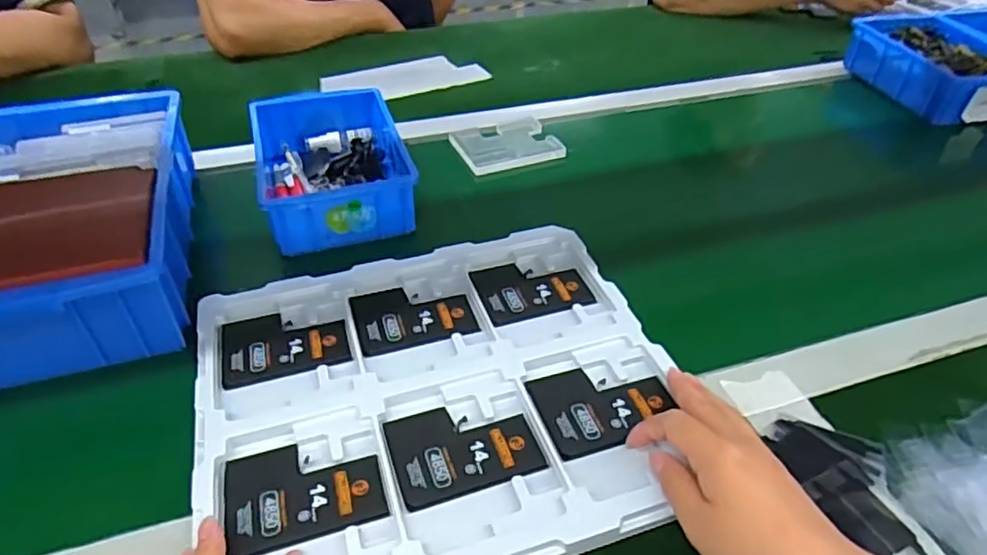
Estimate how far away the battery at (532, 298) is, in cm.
52.2
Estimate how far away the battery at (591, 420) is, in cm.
43.2
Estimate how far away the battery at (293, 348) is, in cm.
47.4
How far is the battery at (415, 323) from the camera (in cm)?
49.8
